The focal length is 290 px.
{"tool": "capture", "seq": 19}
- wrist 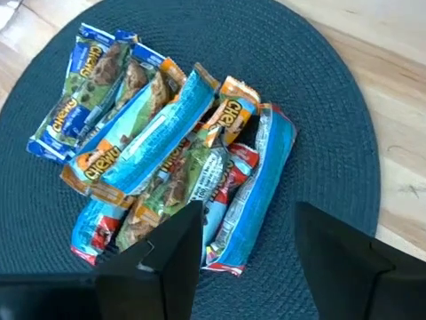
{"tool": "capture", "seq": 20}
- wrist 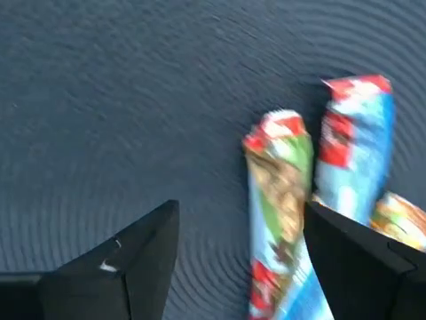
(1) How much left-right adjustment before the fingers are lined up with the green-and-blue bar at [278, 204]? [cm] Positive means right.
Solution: 2.2
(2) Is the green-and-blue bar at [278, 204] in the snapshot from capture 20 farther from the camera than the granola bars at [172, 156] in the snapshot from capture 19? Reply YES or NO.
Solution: NO.
